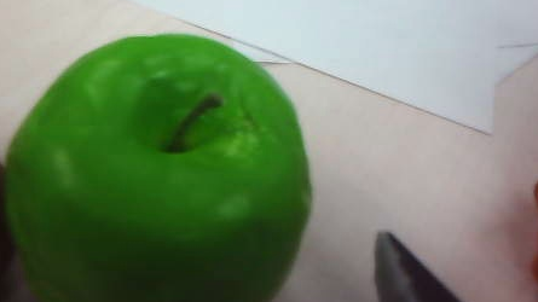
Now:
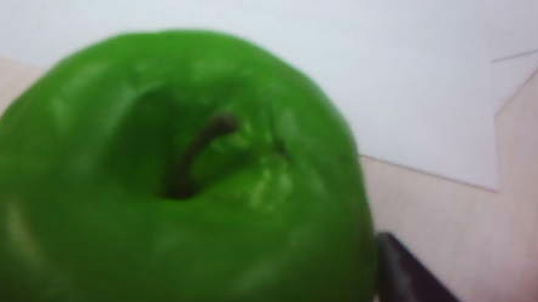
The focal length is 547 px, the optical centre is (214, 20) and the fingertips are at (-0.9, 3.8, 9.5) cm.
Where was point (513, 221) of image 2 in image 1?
[499, 156]
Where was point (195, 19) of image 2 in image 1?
out of view
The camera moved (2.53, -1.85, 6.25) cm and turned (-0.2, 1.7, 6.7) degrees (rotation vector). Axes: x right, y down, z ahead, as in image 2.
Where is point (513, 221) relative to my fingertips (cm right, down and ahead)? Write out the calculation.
In image 1: (499, 156)
Lens distortion: small
With the camera's turn undone = (499, 156) rotated by (0.2, -1.7, -6.7) degrees = (492, 119)
Shift in y = 119 - 221 = -102 px
Pixels from centre = 119 - 20 = 99 px
Depth = (focal length · move down - pixels from centre · move ahead) / shift = (547 · (-1.85) - 99 · 6.25) / (-102) = (-1011.95 - 618.75) / (-102) = -1630.7 / (-102) = 16.0 cm
Right of the camera = (x - centre x) · depth / focal length = (513 - 214) · 16.0 / 547 = 8.7 cm
Down from the camera = (y - centre y) · depth / focal length = (221 - 20) · 16.0 / 547 = 5.9 cm
Offset = (right, down, depth) - fingertips = (8.7, 5.9, 16.0) - (-0.9, 3.8, 9.5) = (9.6, 2.1, 6.5) cm
Between the fingers? no
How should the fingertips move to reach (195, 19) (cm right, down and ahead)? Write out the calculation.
In image 1: out of view, so can't triangulate
Depth by eye ≈ 21.3 cm
Right of the camera = (x - centre x) · depth / focal length = (195 - 214) · 21.3 / 547 = -0.7 cm
Down from the camera = (y - centre y) · depth / focal length = (19 - 20) · 21.3 / 547 = 0.0 cm
Offset = (right, down, depth) - fingertips = (-0.7, 0.0, 21.3) - (-0.9, 3.8, 9.5) = (0.2, -3.8, 11.8) cm
Between the fingers? no
